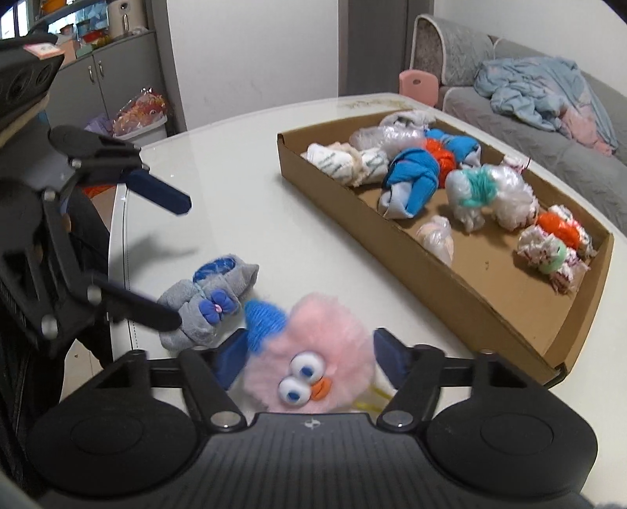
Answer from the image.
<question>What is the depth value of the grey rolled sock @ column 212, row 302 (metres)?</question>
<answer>0.162 m</answer>
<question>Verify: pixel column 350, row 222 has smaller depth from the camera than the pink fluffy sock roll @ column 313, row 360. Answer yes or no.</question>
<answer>no</answer>
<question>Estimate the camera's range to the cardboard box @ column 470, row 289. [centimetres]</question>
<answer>14.8 cm</answer>
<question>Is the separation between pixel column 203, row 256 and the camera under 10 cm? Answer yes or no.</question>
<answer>no</answer>
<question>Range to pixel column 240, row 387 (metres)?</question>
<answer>0.155 m</answer>
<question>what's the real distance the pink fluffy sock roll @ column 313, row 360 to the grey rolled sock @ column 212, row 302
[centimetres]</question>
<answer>7.7 cm</answer>
